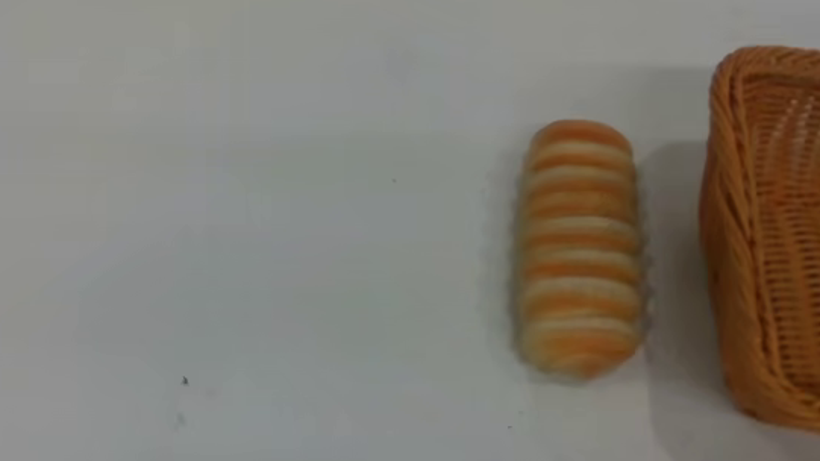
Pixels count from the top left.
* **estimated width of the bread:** 0.067 metres
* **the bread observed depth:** 0.472 metres
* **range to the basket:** 0.495 metres
